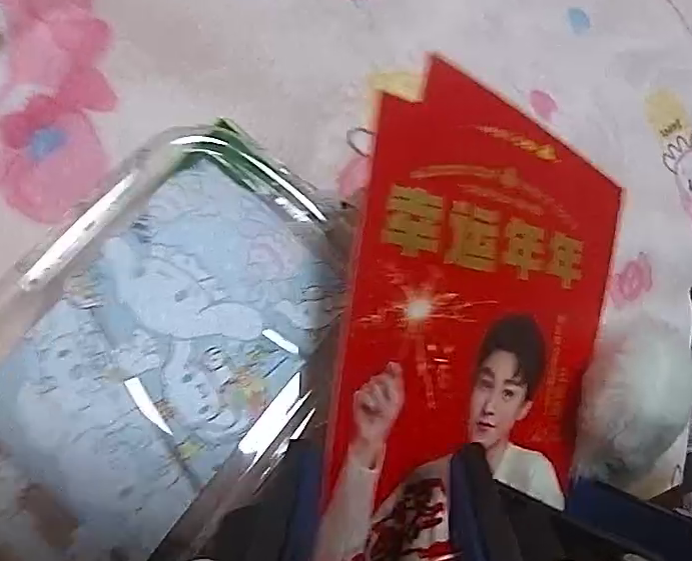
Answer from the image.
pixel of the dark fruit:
Not in view
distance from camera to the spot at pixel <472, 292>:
13.9 centimetres
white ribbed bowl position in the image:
No white ribbed bowl visible
